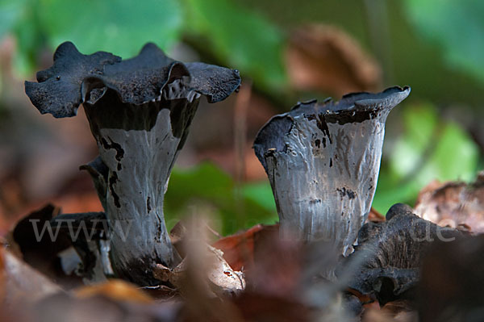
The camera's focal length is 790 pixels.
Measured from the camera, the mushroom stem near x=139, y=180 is 257 mm away.
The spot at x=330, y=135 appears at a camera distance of 253 mm.
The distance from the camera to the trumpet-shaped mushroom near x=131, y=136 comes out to 251 mm.
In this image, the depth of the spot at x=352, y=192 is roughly 256 mm.
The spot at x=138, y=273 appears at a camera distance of 259 mm.
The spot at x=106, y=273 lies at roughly 272 mm from the camera.
